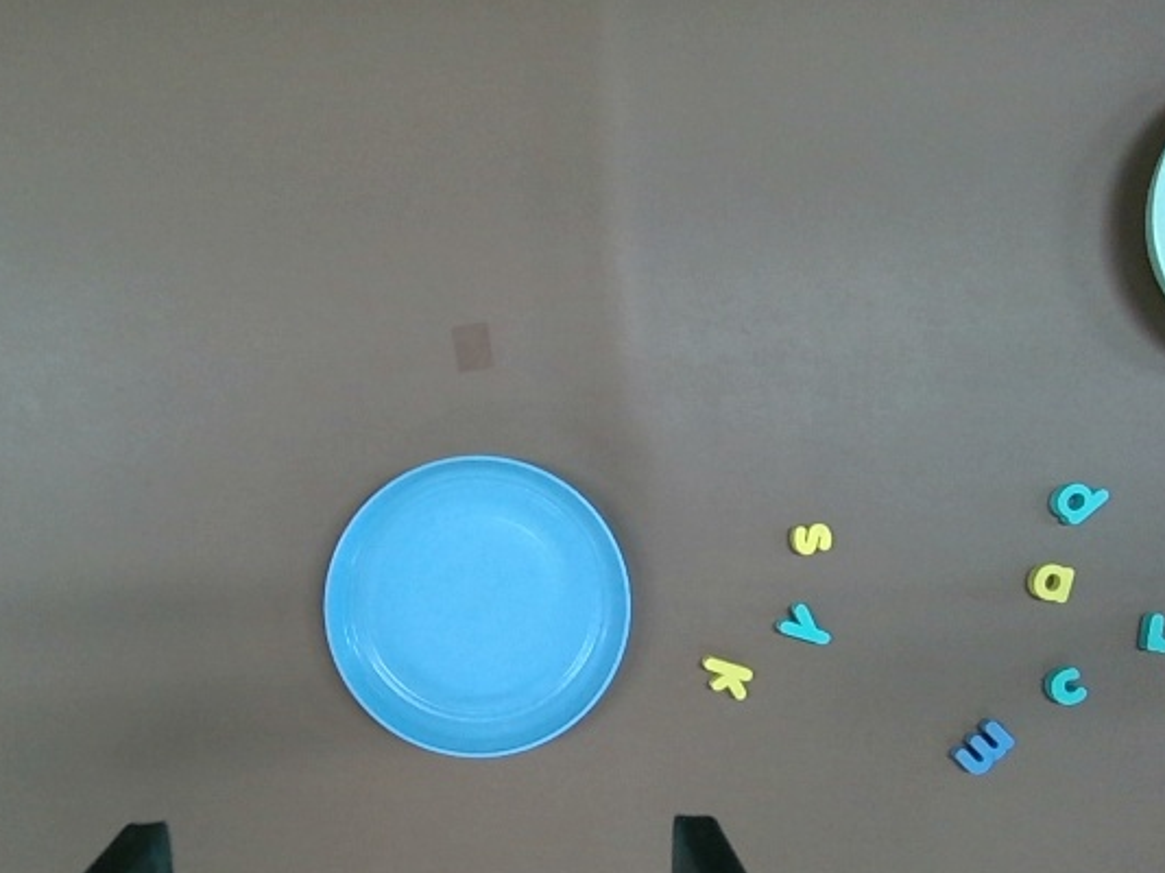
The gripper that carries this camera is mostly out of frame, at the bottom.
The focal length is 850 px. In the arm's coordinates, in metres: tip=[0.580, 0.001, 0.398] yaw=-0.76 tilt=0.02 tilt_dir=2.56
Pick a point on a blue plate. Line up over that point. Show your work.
Blue plate: at (476, 599)
Where the gripper would land: (475, 555)
Gap right in the image ≈ 0.000 m
Gap up in the image ≈ -0.029 m
Image right, in the arm's axes = (cos(yaw), sin(yaw)) = (cos(-0.76), sin(-0.76)) = (0.725, -0.689)
Image up, in the arm's axes = (-sin(yaw), cos(yaw)) = (0.689, 0.725)
Move = gap right * image right + gap up * image up = 0.000 * (0.725, -0.689) + (-0.029) * (0.689, 0.725) = (-0.020, -0.021) m
New position = tip + move = (0.580, 0.001) + (-0.020, -0.021) = (0.560, -0.020) m
Length of the move = sqrt((-0.020)^2 + (-0.021)^2) = 0.029 m
Lined up to begin with (within 0.02 m)? 0.029 >= 0.02, so no
